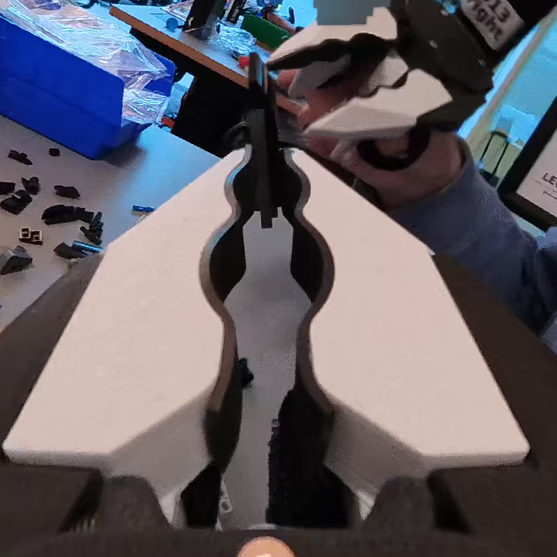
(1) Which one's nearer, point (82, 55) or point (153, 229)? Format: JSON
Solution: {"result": "point (153, 229)"}
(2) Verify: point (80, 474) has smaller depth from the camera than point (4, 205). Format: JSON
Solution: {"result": true}
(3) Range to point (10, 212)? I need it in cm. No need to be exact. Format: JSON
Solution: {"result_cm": 43}
